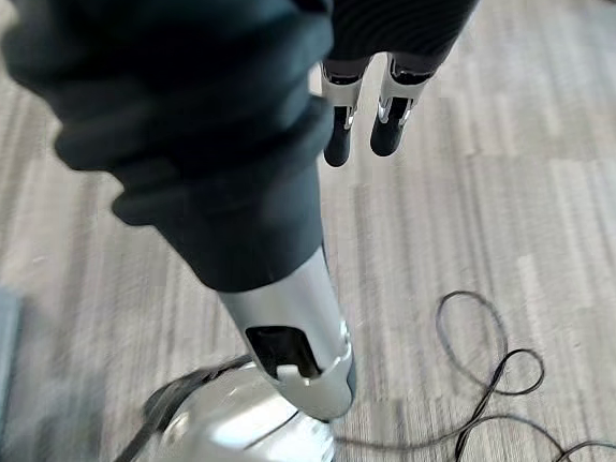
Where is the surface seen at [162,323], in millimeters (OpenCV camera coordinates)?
(-221, 140, 505)

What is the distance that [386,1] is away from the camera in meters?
0.084

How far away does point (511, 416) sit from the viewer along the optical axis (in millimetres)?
581

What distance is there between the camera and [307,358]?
9.0 cm

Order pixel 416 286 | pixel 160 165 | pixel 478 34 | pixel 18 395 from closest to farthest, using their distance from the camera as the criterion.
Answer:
pixel 160 165 → pixel 18 395 → pixel 416 286 → pixel 478 34

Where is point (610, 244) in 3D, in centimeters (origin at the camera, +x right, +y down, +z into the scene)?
(63.6, 3.0, 71.8)

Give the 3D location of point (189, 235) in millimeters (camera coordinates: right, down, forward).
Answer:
(-23, 1, 67)

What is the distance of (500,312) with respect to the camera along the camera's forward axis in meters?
0.638

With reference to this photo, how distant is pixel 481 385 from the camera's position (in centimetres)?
59.0

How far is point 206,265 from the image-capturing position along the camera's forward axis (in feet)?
0.237

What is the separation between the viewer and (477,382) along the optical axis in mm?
591

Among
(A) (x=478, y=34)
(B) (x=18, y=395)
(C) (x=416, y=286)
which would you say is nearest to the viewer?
(B) (x=18, y=395)

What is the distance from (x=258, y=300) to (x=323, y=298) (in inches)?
0.66

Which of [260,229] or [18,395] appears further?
[18,395]

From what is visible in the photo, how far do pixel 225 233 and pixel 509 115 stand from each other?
3.060ft

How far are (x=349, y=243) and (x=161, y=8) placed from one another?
588 mm

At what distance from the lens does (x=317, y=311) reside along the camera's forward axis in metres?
0.081

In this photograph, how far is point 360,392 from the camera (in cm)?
55.8

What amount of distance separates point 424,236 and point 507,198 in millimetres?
217

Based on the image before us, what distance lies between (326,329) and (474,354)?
63.3cm

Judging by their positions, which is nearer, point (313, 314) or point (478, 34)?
point (313, 314)

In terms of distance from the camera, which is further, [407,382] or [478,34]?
[478,34]

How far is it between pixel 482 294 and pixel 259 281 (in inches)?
26.68
